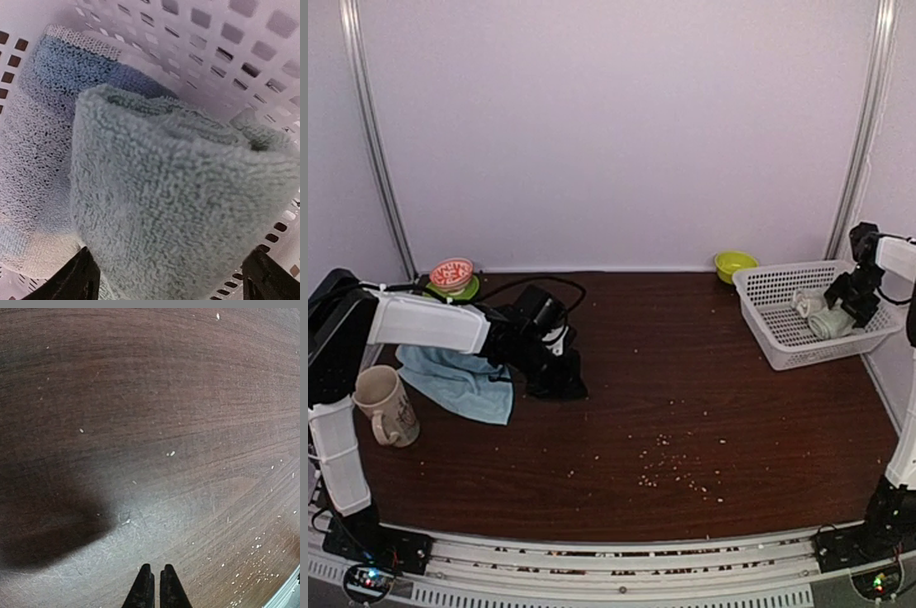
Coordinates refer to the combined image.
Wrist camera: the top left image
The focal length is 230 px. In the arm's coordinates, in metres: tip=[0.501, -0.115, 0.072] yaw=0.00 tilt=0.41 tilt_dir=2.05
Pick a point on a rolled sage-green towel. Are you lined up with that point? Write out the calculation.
Rolled sage-green towel: at (176, 193)
Going straight down, the gripper lands at: (169, 259)
Error right in the image ≈ 0.008 m
Error up in the image ≈ 0.040 m
Image right, in the arm's axes = (cos(yaw), sin(yaw)) = (cos(0.00), sin(0.00)) = (1.000, 0.000)
Image up, in the arm's axes = (-sin(yaw), cos(yaw)) = (0.000, 1.000)
Move = error right * image right + error up * image up = 0.008 * (1.000, 0.000) + 0.040 * (0.000, 1.000) = (0.008, 0.040) m
New position = tip + move = (0.501, -0.115) + (0.008, 0.040) = (0.509, -0.075) m
Distance to move = sqrt(0.008^2 + 0.040^2) = 0.041 m
Lined up (within 0.02 m)? 0.041 >= 0.02, so no
